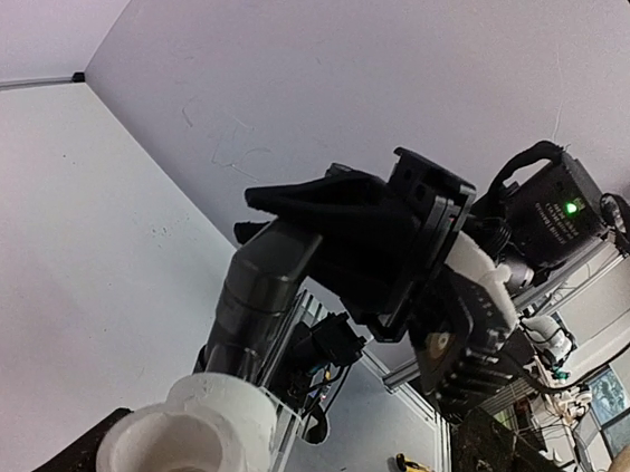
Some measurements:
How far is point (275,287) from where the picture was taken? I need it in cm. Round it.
13

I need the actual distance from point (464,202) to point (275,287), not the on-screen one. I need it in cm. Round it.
11

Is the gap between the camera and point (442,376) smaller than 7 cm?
no

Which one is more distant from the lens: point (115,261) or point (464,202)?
point (115,261)

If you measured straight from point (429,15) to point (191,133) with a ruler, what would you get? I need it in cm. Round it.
52

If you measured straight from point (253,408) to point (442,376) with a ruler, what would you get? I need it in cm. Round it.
7

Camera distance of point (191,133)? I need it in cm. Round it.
74

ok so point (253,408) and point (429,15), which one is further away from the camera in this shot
point (429,15)

